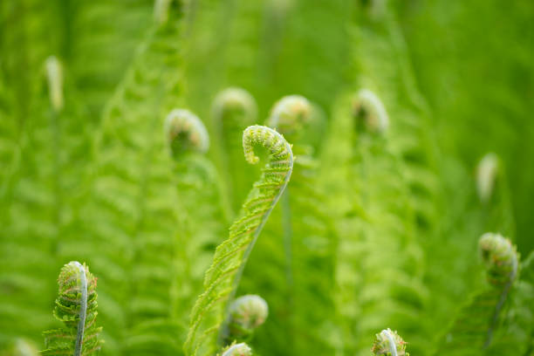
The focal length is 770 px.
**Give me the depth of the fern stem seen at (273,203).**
About 532mm.

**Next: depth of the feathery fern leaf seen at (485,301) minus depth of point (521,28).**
About -341mm.

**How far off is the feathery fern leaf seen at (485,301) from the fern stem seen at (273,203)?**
About 192mm.

